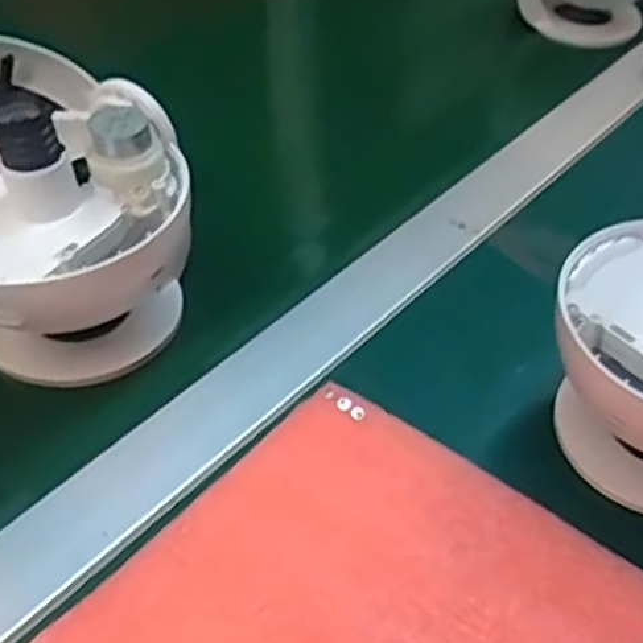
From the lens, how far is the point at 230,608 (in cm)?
30.3

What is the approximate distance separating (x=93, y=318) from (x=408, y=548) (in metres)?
0.162

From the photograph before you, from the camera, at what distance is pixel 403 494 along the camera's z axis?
33.5 cm

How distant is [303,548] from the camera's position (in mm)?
318

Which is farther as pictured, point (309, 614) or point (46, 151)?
point (46, 151)

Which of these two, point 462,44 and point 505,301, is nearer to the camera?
point 505,301

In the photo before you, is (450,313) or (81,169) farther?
(450,313)

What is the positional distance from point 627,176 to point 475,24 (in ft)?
3.055

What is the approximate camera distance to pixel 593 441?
0.354m

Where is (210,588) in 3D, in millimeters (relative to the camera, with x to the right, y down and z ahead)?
(-40, 97, 309)

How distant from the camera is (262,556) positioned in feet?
1.039

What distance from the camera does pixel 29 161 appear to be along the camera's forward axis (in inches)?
14.22

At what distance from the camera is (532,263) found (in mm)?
451

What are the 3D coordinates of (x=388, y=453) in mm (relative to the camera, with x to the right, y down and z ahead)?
(28, 55, 351)

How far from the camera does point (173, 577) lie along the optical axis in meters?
0.313

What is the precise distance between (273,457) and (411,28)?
4.279 feet

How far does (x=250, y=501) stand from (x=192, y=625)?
2.15 inches

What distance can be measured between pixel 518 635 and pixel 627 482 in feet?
0.292

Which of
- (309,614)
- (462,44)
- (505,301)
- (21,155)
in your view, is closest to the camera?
(309,614)

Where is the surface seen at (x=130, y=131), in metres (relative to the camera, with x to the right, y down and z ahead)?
(-0.080, -0.080, 0.376)

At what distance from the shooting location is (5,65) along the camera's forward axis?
48.4cm

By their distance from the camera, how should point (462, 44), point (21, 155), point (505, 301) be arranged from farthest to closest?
point (462, 44) > point (505, 301) > point (21, 155)

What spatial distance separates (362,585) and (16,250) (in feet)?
0.656
